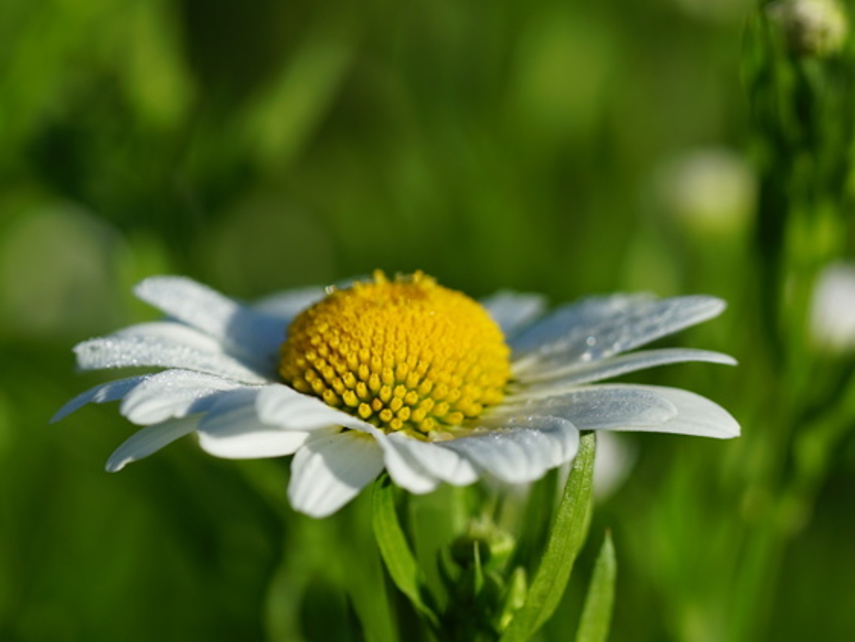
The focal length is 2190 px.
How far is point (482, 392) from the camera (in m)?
0.145
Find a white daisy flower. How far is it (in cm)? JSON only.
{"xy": [393, 380], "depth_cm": 14.0}
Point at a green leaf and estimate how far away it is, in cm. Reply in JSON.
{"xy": [546, 575], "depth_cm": 13.5}
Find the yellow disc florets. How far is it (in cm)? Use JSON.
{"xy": [400, 354], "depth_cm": 14.0}
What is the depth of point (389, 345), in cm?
14.0
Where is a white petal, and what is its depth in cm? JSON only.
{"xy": [619, 366], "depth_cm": 14.3}
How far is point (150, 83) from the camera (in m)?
0.203
